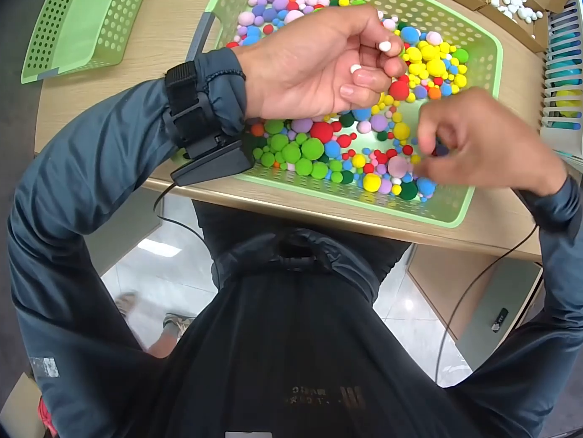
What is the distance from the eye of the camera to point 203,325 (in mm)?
307

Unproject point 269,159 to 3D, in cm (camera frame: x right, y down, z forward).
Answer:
(-2.7, -7.0, 29.7)

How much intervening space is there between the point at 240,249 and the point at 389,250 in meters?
0.328

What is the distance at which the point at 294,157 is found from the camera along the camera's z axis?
0.286 metres

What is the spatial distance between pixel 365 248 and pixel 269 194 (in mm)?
270

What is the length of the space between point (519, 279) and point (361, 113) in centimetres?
58.9

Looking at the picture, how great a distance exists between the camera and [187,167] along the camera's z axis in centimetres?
20.1

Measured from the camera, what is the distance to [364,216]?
13.48 inches

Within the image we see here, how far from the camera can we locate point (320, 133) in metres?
0.287

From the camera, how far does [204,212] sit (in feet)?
1.907

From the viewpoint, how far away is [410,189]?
0.304m

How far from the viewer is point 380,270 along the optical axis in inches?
21.76

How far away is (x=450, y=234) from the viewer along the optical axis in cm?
34.0

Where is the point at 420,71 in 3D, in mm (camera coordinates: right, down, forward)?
(160, -192, 262)

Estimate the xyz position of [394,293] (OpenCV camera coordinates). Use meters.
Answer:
(0.530, 0.401, 1.247)

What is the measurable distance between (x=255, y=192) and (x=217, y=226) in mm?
291

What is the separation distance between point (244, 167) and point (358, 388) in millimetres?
240
